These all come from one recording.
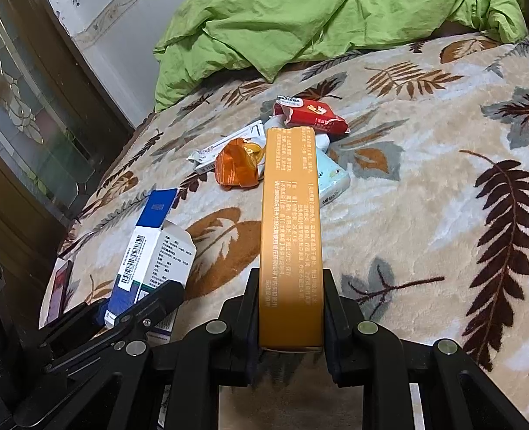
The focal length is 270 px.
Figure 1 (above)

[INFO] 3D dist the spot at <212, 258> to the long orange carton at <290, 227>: 17.2 cm
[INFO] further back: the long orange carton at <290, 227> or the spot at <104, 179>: the spot at <104, 179>
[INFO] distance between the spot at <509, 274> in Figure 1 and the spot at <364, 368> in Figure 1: 14.0 cm
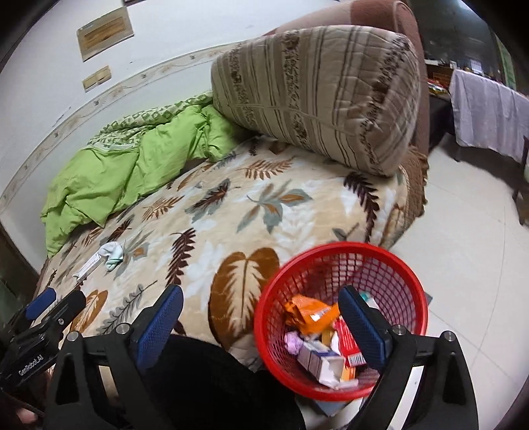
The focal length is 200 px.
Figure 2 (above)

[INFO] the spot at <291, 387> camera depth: 15.3 cm
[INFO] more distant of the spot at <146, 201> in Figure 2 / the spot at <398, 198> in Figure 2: the spot at <146, 201> in Figure 2
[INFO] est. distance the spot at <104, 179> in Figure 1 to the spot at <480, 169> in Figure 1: 83.2 cm
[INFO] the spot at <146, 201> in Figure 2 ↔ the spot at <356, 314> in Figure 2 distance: 76.5 cm
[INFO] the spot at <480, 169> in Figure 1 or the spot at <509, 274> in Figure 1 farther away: the spot at <480, 169> in Figure 1
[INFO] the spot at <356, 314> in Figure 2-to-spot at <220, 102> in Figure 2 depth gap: 61.9 cm
